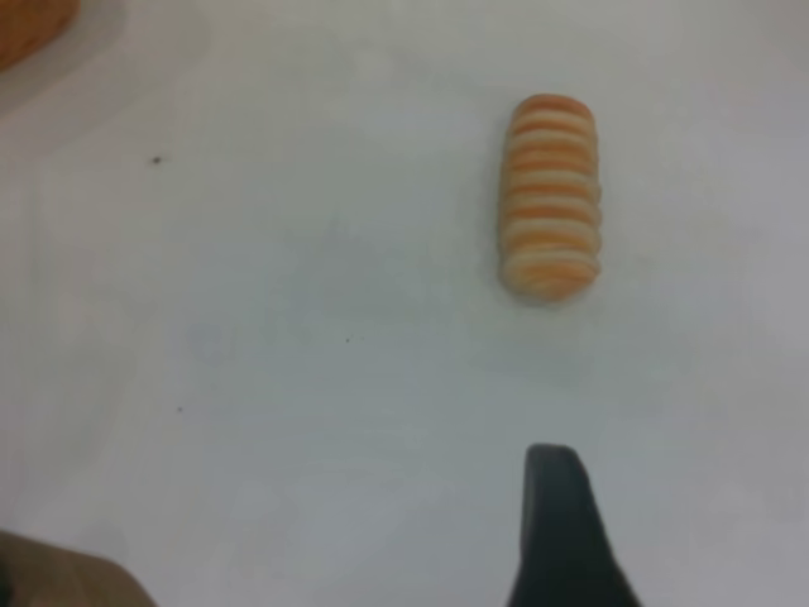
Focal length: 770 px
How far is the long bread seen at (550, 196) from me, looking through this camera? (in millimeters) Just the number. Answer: 468
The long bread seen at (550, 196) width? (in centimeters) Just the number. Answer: 6.3
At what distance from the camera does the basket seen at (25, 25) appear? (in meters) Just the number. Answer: 0.504
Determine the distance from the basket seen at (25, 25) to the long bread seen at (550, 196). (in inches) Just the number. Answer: 14.0
